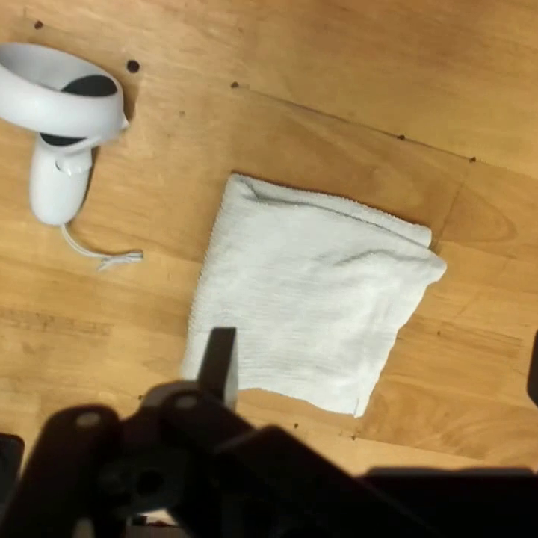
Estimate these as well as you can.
- width of the white towel in scene: 19.8 centimetres
